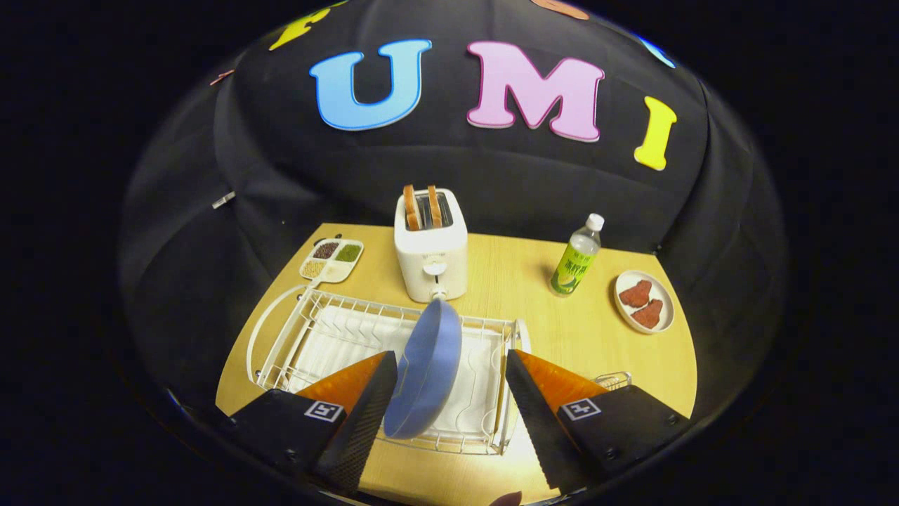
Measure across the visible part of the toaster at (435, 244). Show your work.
Actual span ≈ 11.5 cm
Opposite edges: (396, 250), (466, 240)
Span in pixels = √((466 − 396)² + (250 − 240)²) = 71 px
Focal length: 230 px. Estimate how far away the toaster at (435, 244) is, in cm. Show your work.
Depth = focal length × actual span / span in pixels = 230 × 11.5 / 71 = 37.3 cm
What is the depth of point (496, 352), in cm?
36.8
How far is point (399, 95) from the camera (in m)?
0.394
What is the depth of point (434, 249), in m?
0.361
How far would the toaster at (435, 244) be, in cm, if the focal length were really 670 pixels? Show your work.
Depth = focal length × actual span / span in pixels = 670 × 11.5 / 71 = 108.5 cm
